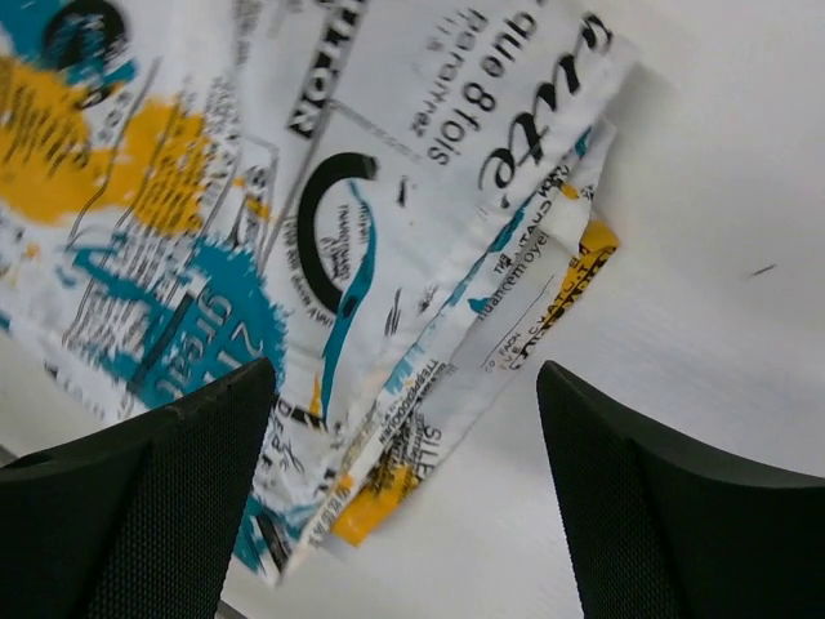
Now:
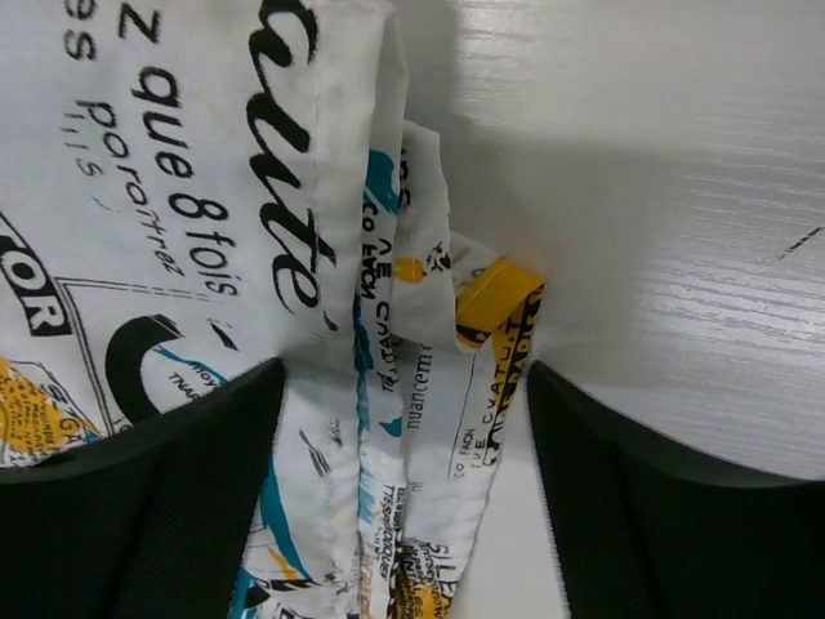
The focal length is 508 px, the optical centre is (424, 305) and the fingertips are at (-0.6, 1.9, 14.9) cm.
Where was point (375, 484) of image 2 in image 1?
[422, 357]
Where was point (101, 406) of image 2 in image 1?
[287, 201]
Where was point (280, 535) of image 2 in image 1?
[328, 369]
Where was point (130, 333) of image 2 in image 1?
[342, 161]
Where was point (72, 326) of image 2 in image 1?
[313, 136]
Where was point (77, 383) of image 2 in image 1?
[287, 176]
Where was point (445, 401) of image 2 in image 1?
[513, 306]
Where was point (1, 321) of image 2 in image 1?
[275, 108]
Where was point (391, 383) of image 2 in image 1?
[506, 265]
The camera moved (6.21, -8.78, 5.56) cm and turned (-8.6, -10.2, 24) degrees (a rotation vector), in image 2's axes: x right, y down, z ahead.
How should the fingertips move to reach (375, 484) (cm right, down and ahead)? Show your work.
Same point in image 1: (422, 357)
Lens distortion: small
Without the rotation = (422, 357) rotated by (8.6, 10.2, -24) degrees = (517, 260)
Shift in y = 260 − 484 = -224 px
Pixels from centre = 260 − 305 = -45 px
Depth = (focal length × move down − pixels from centre × move ahead) / shift = (508 × (-8.78) − (-45) × 5.56) / (-224) = (-4460.24 − (-250.2)) / (-224) = -4210.04 / (-224) = 18.8 cm
Right of the camera = (x − centre x) × depth / focal length = (375 − 424) × 18.8 / 508 = -1.8 cm
Down from the camera = (y − centre y) × depth / focal length = (484 − 305) × 18.8 / 508 = 6.6 cm
Offset = (right, down, depth) − fingertips = (-1.8, 6.6, 18.8) − (-0.6, 1.9, 14.9) = (-1.2, 4.7, 3.9) cm
Is that point where the fingertips would close? no
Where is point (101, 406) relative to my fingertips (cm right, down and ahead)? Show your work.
Same point in image 1: (287, 201)
Lens distortion: small
Without the rotation = (287, 201) rotated by (8.6, 10.2, -24) degrees = (330, 173)
Shift in y = 173 − 406 = -233 px
Pixels from centre = 173 − 305 = -132 px
Depth = (focal length × move down − pixels from centre × move ahead) / shift = (508 × (-8.78) − (-132) × 5.56) / (-233) = (-4460.24 − (-733.92)) / (-233) = -3726.32 / (-233) = 16.0 cm
Right of the camera = (x − centre x) × depth / focal length = (101 − 424) × 16.0 / 508 = -10.2 cm
Down from the camera = (y − centre y) × depth / focal length = (406 − 305) × 16.0 / 508 = 3.2 cm
Offset = (right, down, depth) − fingertips = (-10.2, 3.2, 16.0) − (-0.6, 1.9, 14.9) = (-9.6, 1.3, 1.1) cm
Is that point where the fingertips would close? no
